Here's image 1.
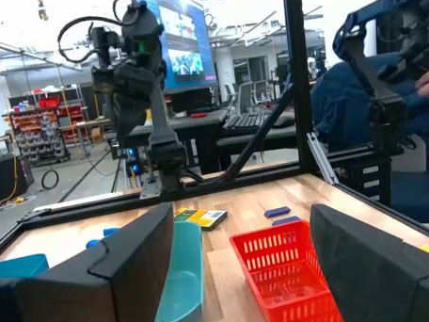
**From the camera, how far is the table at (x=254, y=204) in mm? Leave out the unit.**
619

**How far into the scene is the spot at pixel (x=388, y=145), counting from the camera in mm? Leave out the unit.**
723

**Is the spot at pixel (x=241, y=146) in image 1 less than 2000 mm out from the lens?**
yes

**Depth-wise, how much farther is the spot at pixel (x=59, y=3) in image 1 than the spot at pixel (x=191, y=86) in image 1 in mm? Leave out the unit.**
2592

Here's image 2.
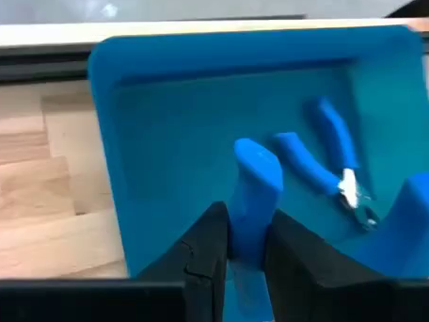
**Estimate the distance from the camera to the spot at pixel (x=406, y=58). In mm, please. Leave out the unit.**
260

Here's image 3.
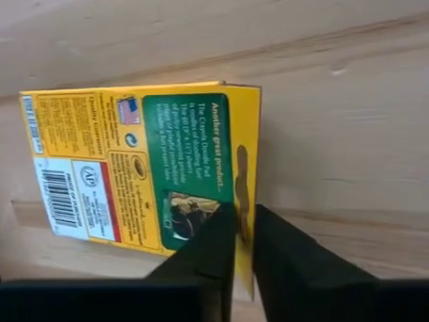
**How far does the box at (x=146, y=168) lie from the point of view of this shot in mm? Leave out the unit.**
105

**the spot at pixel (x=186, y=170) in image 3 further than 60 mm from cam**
yes

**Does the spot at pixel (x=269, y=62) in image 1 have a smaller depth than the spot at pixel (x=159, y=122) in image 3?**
no

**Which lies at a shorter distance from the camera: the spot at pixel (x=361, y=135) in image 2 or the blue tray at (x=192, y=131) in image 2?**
blue tray at (x=192, y=131) in image 2

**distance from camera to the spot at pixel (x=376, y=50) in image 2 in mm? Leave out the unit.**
274

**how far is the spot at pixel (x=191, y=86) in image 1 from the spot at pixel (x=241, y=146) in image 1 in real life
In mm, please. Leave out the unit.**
339

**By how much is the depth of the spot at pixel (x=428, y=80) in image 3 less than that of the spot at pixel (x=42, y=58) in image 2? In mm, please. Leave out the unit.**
121

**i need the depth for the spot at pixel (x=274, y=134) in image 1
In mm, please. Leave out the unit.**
864

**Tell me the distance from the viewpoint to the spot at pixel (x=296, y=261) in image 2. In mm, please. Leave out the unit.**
67

